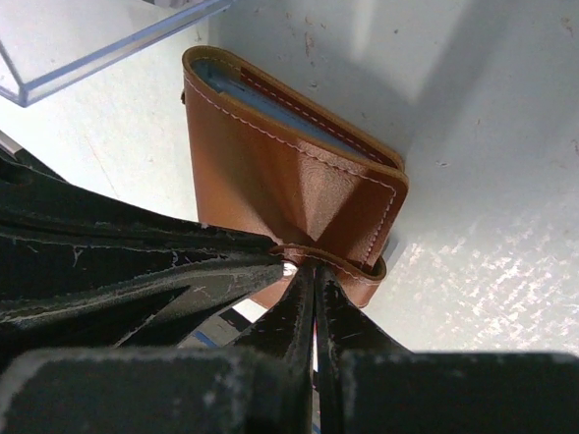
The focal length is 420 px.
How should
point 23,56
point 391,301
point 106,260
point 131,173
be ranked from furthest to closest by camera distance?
point 131,173 → point 391,301 → point 106,260 → point 23,56

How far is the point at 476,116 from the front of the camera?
0.094m

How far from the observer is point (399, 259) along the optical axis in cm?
14.1

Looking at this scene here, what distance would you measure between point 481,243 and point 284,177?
5.9 cm

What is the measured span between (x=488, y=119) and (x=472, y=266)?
0.048 meters

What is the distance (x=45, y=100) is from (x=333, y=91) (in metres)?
0.200

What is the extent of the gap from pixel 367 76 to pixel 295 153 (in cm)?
2.8

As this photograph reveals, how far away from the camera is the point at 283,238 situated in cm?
14.3

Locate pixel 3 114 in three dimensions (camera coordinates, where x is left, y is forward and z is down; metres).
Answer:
(0.199, 0.307, -0.072)

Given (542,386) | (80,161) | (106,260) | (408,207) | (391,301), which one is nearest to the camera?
(542,386)

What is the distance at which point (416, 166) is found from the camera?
113mm

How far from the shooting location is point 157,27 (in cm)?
9.7

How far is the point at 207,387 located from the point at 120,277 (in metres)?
0.071

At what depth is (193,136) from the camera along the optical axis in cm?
13.9

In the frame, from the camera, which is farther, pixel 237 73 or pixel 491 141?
pixel 237 73

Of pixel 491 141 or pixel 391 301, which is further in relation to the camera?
pixel 391 301

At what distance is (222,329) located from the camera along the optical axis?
0.294 meters

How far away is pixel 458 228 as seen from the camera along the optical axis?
4.59 inches

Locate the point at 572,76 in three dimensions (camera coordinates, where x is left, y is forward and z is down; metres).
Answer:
(-0.054, 0.077, -0.027)

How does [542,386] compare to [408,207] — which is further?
[408,207]

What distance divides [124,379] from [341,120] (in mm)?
98

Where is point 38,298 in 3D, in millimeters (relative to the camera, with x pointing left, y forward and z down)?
(46, 81, 15)

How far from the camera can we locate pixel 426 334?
6.16 inches
